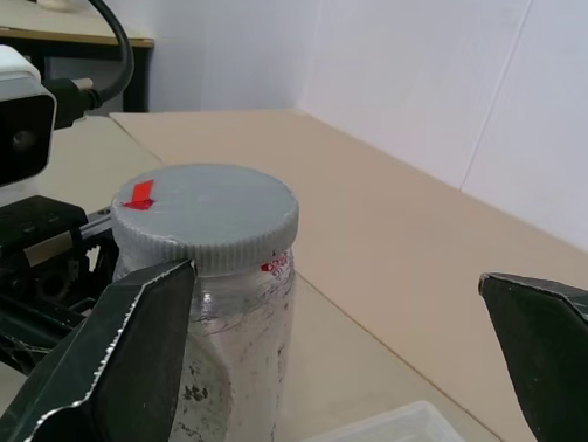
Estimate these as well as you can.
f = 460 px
depth from camera for the point at (429, 441)
Report lengths in m. -> ~0.255 m
How far is the point at (420, 174) from me, looking through this camera (m)? -> ~0.762 m
For this image, is the point at (523, 329) less than 0.1 m away from the camera? Reply YES or NO. -> YES
Camera-to-point at (538, 305) range (m)? -> ~0.078 m
Give the 3D distance separating the point at (19, 130) and the point at (429, 441). Report lengths in m. -> ~0.252 m
Please compute the straight-line distance between the point at (523, 329) and the point at (211, 283). Report lengths in m. -> ~0.072 m
